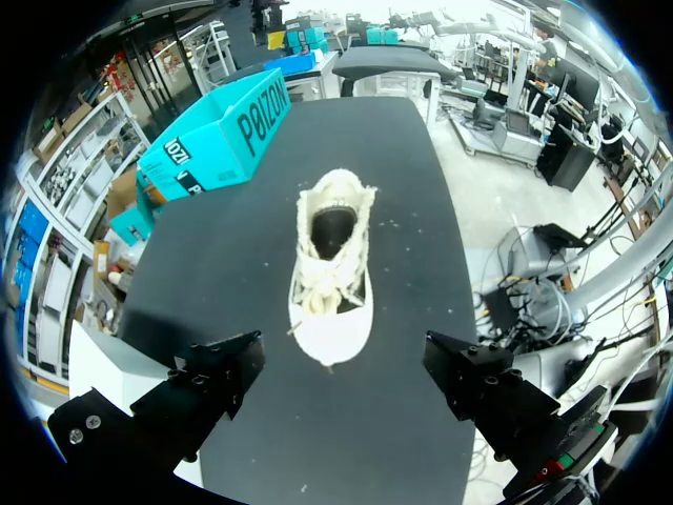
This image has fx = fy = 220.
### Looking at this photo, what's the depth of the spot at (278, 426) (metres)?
The spot at (278, 426) sits about 0.208 metres away.

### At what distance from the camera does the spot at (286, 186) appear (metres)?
I'd say 0.396 metres.

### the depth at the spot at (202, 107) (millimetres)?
Close to 497 millimetres.

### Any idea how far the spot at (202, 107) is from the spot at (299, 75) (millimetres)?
approx 817 millimetres

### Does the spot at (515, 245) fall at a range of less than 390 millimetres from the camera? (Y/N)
N

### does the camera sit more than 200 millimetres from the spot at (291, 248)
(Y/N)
Y

